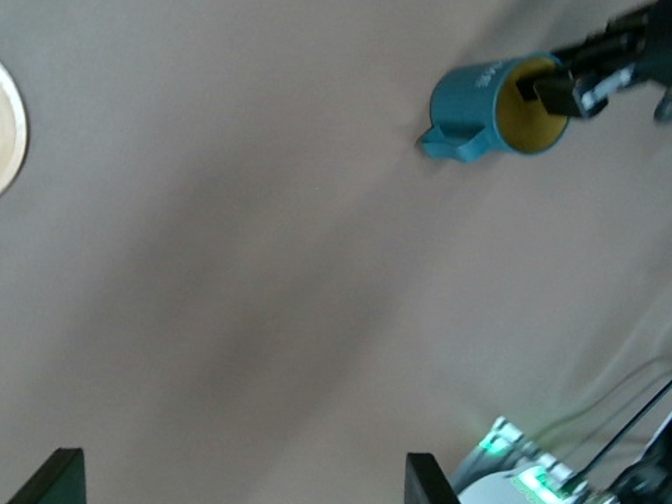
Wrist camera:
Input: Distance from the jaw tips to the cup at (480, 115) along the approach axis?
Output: 28.8 cm
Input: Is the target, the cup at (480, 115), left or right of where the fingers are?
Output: right
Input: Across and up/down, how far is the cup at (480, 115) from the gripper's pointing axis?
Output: right by 17.1 cm; up by 15.1 cm
